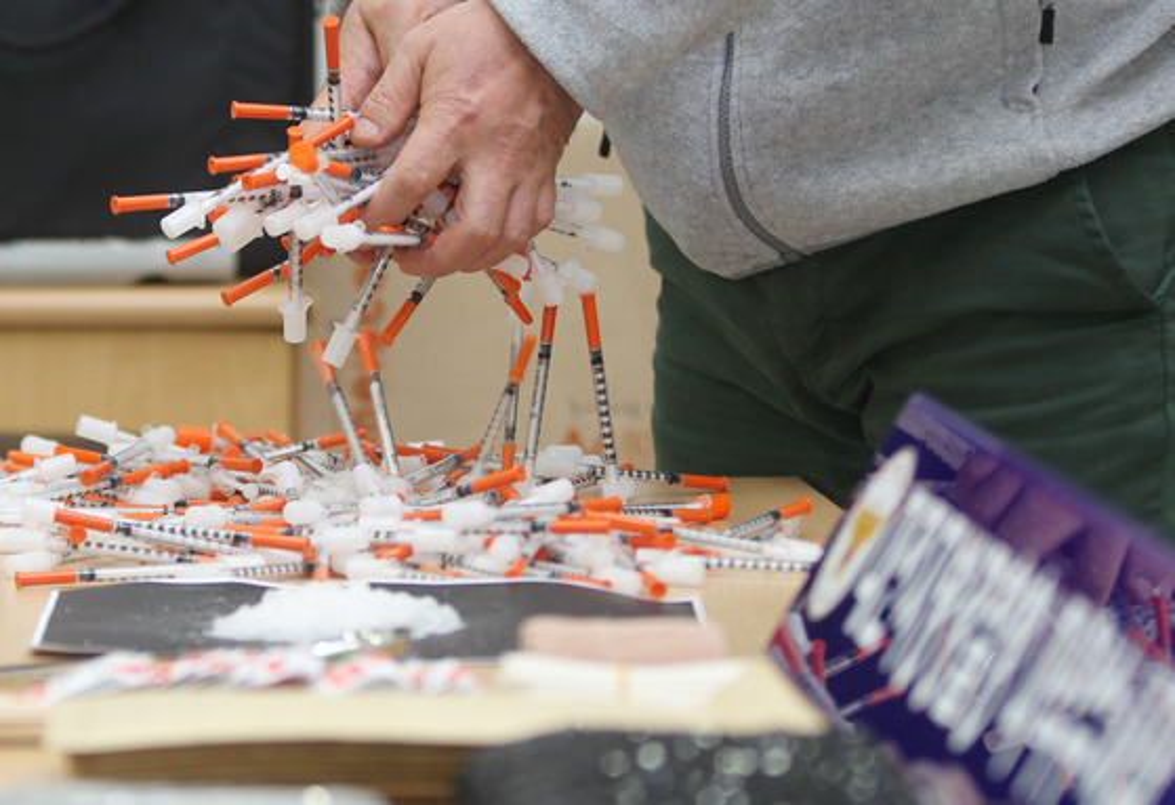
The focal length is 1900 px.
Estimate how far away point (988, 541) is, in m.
0.849
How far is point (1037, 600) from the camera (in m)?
0.825
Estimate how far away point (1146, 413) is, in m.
1.286
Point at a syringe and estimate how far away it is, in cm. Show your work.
Location: (379, 402)
Edge pixels: (364, 331), (396, 476)
Span in the image = √((396 - 364)² + (476 - 331)²) = 148 px
Actual span ≈ 10.5 cm
Depth = focal length × actual span / span in the image = 1900 × 10.5 / 148 = 134.8 cm
